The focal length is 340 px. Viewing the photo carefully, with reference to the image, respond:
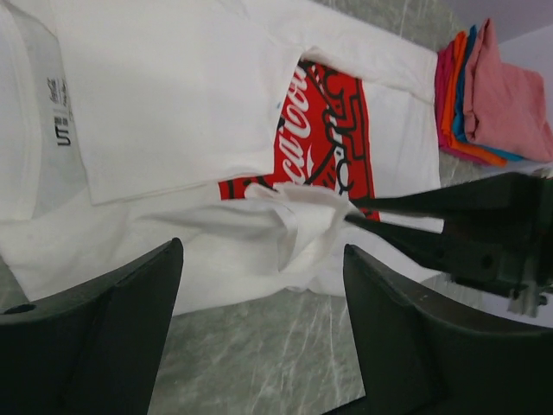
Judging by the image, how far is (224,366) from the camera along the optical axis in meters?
0.325

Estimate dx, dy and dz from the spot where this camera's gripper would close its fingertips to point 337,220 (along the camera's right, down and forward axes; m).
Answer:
(0.054, -0.010, 0.114)

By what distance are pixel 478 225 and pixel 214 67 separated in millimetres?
262

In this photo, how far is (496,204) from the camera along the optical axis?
18.4cm

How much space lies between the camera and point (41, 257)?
0.748 feet

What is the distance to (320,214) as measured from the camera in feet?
0.835

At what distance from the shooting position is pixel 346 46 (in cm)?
45.9

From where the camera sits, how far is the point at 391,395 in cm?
8.8

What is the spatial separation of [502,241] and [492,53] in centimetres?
55.6

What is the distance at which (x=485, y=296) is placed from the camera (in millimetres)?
778

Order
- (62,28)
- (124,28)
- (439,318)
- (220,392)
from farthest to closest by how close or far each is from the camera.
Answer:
(220,392) → (124,28) → (62,28) → (439,318)

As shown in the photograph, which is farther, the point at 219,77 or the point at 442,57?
the point at 442,57

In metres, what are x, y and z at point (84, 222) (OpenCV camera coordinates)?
(-0.140, 0.010, 0.247)

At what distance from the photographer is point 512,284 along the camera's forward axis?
0.575ft

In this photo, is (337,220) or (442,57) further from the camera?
(442,57)

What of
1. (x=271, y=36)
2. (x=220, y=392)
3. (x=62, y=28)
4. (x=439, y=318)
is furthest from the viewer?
(x=271, y=36)

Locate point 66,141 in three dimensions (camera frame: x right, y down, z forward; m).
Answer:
(-0.151, -0.049, 0.242)

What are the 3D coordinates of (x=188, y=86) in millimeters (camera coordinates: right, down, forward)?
(-79, -113, 307)

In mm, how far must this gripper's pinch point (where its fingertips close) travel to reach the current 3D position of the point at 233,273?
185

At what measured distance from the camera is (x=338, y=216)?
0.262 metres

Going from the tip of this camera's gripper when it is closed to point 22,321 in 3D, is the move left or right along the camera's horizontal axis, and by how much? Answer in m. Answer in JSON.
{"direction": "left", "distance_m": 0.041}

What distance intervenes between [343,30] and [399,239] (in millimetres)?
345

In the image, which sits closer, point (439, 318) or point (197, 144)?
point (439, 318)

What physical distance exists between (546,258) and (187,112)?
28.0 centimetres

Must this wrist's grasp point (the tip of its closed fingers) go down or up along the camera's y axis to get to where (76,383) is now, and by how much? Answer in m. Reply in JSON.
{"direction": "down", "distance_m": 0.020}

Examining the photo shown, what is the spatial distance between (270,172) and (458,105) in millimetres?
442
